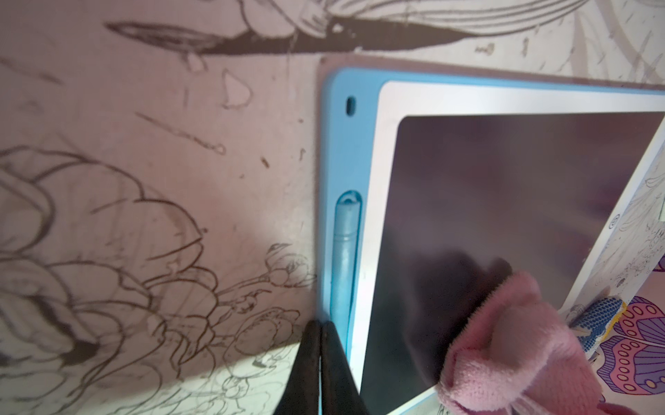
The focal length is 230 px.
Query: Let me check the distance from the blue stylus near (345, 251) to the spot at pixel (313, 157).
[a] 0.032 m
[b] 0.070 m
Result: [a]
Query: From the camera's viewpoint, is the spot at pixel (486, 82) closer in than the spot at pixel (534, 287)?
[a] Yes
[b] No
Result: [a]
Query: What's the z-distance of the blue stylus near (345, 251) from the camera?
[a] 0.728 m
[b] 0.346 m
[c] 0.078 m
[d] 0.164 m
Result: [c]
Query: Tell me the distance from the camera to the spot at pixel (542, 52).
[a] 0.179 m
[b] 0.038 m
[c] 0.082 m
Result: [c]
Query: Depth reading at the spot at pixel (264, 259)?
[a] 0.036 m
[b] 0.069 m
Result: [b]
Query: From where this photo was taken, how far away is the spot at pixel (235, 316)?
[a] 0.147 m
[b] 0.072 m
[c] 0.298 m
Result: [b]
